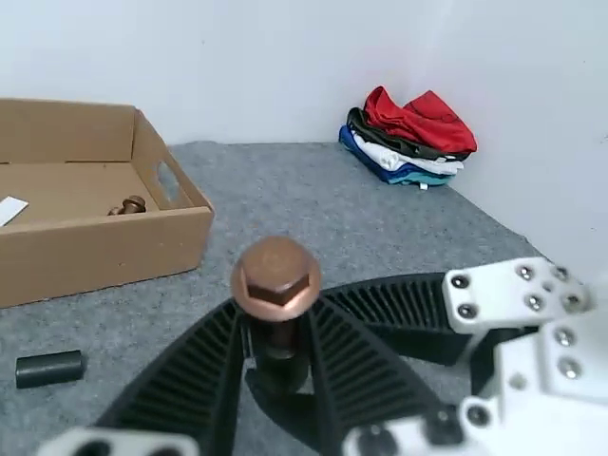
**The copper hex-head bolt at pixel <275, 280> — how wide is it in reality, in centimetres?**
1.9 cm

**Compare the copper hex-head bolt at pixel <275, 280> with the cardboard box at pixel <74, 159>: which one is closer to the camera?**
The copper hex-head bolt

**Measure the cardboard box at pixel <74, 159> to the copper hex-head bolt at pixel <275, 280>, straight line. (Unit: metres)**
0.435 m

